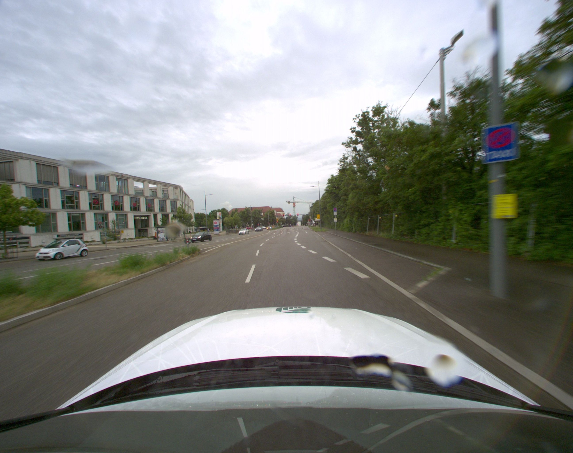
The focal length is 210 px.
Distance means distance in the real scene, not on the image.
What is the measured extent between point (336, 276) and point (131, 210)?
5922 cm

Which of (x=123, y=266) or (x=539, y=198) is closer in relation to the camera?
(x=539, y=198)

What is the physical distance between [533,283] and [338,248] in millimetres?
9115

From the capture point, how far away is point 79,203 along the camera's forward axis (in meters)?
40.4

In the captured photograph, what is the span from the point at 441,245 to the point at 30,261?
2761cm

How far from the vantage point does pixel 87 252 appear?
1877 cm

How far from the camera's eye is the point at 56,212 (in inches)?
1452

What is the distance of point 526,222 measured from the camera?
6.49 m

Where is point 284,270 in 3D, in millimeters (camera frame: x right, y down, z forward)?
(-200, 1531, 7297)

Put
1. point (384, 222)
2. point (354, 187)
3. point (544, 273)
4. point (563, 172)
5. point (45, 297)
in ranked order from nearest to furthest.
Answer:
point (45, 297)
point (544, 273)
point (563, 172)
point (384, 222)
point (354, 187)

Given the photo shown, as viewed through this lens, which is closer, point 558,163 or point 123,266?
point 558,163

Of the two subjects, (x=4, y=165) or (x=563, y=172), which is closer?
(x=563, y=172)

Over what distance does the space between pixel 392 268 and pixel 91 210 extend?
55201mm

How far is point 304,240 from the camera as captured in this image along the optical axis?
22111 mm

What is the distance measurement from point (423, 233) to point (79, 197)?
55302 mm

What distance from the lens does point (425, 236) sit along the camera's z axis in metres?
12.7

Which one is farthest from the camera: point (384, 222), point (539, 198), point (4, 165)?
point (4, 165)

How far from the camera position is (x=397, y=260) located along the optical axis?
8381mm

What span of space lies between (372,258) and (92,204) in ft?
180

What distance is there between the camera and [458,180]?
9.68m

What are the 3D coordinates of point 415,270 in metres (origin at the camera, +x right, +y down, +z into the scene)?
(3.82, 1.36, 6.55)

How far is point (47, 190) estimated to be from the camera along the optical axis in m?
36.2

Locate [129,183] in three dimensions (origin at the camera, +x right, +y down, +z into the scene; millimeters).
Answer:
(-37737, -9613, 50166)
